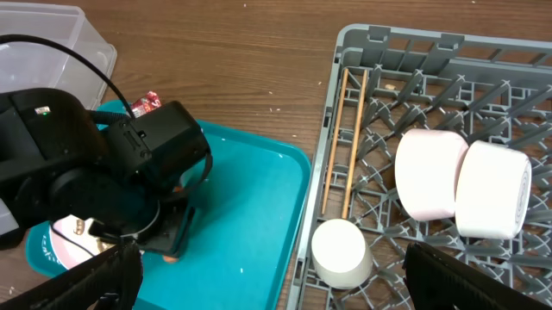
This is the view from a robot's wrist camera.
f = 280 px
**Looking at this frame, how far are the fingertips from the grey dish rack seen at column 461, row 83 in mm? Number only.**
387

